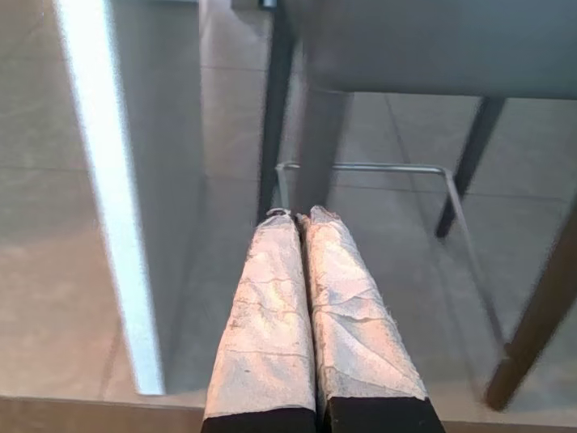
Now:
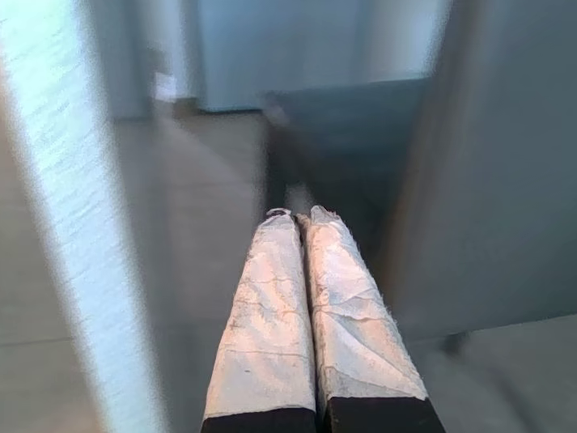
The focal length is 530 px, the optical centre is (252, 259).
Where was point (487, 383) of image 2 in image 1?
[466, 265]
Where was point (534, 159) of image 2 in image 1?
out of view
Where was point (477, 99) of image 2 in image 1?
out of view
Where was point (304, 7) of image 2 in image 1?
out of view
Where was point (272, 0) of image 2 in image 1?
out of view
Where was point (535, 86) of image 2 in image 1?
out of view
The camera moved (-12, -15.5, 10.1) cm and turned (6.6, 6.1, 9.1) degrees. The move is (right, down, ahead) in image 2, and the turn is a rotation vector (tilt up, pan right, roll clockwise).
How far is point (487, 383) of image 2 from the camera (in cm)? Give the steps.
Match in image 1: (466, 265)
Lens distortion: small
Corrected for the turn = (466, 265) rotated by (-6.6, -6.1, -9.1) degrees = (407, 296)
Parallax in y = 296 - 383 = -87 px
Pixels from centre = 296 - 259 = 37 px
Depth = (focal length * move down - pixels from centre * move ahead) / parallax = (530 * (-15.5) - 37 * 10.1) / (-87) = (-8215 - 373.7) / (-87) = -8588.7 / (-87) = 98.7 cm
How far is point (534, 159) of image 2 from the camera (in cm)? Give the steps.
Match in image 1: out of view, so can't triangulate
Depth by eye ~ 29.0 cm
